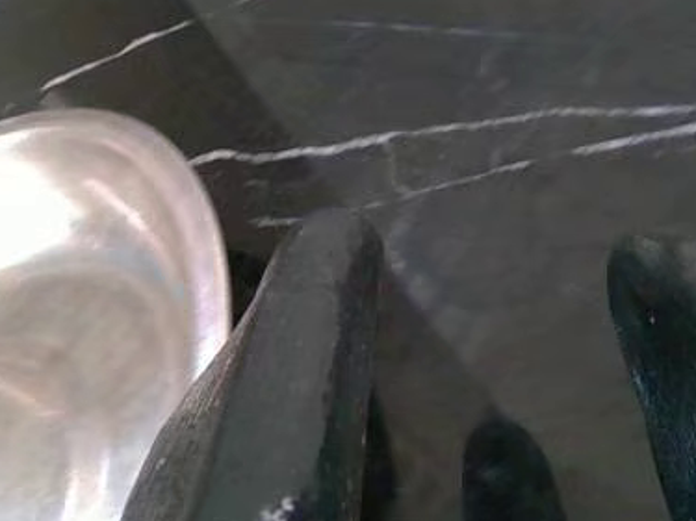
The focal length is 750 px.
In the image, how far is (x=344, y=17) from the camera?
0.23 meters

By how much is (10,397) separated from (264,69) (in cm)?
11.8

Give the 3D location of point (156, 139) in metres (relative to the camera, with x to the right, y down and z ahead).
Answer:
(-0.046, -0.029, 0.182)

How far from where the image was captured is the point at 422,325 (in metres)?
0.15

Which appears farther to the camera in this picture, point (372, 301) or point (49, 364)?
point (49, 364)

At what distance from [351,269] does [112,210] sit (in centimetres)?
13.7

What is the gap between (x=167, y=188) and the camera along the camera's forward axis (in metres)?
0.17

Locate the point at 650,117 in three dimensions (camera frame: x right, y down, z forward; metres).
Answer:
(0.064, -0.030, 0.153)

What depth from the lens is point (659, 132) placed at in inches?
5.89

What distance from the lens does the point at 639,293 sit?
0.285 ft

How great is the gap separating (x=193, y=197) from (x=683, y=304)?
11.3cm

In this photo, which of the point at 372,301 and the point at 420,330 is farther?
the point at 420,330

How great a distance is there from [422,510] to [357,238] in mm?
62

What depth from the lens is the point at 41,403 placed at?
0.18 metres

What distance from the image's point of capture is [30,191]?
0.692 feet

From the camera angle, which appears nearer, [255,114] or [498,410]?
[498,410]

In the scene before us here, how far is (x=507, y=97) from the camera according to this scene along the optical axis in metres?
0.18

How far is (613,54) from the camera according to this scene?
0.17m

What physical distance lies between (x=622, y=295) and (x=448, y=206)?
0.07 metres

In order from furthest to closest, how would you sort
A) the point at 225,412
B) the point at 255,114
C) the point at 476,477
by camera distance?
the point at 255,114
the point at 476,477
the point at 225,412

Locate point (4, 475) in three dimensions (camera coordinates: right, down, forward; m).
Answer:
(-0.077, 0.048, 0.175)

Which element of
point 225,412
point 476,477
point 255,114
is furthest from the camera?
point 255,114

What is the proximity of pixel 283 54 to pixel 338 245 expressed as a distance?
0.542 ft
